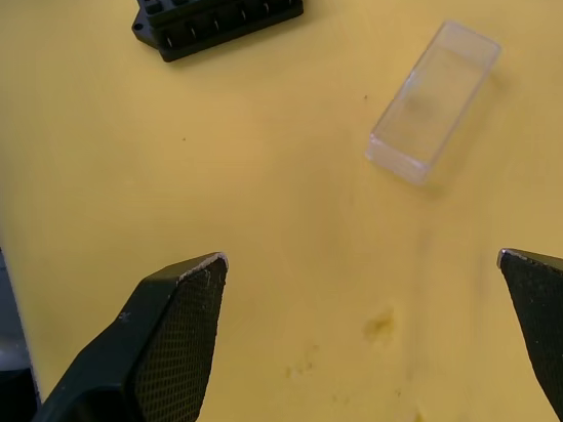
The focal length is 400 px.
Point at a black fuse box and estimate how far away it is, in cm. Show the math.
Pixel: (183, 19)
Endpoints: (133, 23), (277, 23)
Apparent size = 277 − 133 = 144 px
Physical size ≈ 8.5 cm
Depth = focal length × physical size / apparent size = 400 × 8.5 / 144 = 23.6 cm
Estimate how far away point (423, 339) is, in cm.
19.9
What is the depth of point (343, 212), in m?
0.21
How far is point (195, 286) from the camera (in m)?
0.08
